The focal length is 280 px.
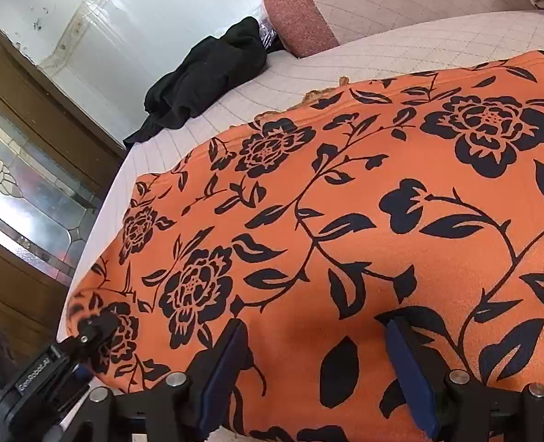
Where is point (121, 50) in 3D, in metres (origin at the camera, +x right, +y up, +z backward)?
(-0.556, 0.607, -0.754)

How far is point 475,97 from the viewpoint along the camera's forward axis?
0.129m

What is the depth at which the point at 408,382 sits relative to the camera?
0.073 meters

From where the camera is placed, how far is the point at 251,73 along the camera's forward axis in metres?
0.451

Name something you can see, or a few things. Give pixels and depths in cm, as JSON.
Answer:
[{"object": "orange floral garment", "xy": [379, 223], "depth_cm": 12.3}, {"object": "pink bolster", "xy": [305, 11], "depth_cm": 39.4}, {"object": "black garment", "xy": [204, 75], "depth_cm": 45.0}]

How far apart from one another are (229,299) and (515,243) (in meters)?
0.147

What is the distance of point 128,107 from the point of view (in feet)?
3.158

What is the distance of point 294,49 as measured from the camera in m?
0.468

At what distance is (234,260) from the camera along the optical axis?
17.0 cm

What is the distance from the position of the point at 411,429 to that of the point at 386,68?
1.029ft

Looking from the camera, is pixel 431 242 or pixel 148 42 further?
pixel 148 42

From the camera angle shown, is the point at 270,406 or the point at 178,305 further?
the point at 178,305

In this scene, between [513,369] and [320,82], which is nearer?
[513,369]

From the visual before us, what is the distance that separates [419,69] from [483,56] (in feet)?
0.240

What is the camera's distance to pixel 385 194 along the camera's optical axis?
129 mm

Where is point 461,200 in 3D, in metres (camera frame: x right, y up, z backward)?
(0.083, 0.011, -0.103)

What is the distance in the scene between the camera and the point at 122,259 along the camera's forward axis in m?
0.274

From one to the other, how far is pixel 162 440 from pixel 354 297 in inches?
3.67
